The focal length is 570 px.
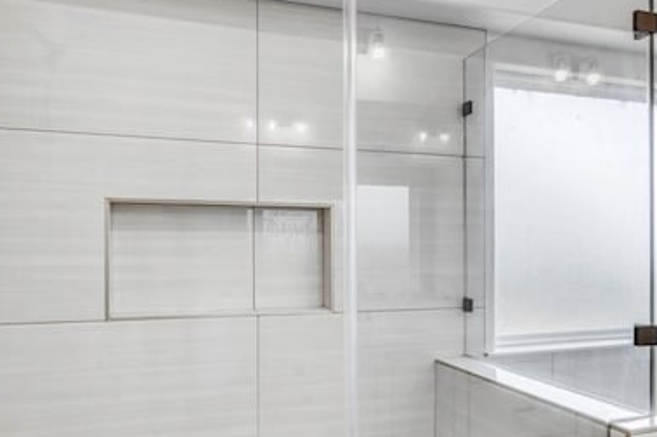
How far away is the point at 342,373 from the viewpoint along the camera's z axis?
5.93 feet

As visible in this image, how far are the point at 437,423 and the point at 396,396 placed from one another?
0.11 meters

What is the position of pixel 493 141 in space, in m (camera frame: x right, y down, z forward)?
(0.38, -0.17, 1.29)

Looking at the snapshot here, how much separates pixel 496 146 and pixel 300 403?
0.99 metres

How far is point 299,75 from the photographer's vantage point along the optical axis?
183cm

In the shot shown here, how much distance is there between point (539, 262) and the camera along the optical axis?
4.37ft

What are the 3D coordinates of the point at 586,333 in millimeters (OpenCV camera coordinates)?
(637, 284, 1352)

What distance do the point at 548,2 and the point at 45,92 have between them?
1331 mm

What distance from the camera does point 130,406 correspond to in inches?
65.1

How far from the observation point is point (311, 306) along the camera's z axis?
6.06ft

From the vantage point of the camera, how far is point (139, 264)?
1.72 meters

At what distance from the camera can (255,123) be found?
1.79 m

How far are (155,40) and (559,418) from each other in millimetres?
1489

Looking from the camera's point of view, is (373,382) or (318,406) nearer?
(373,382)

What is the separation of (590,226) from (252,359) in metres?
1.04

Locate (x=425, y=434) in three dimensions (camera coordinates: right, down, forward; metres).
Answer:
(0.22, 0.48, 1.23)

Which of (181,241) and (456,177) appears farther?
(181,241)

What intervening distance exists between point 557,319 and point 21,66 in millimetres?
1542

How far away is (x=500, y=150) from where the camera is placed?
130 centimetres

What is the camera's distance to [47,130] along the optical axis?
5.39 ft

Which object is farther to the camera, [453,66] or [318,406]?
[318,406]
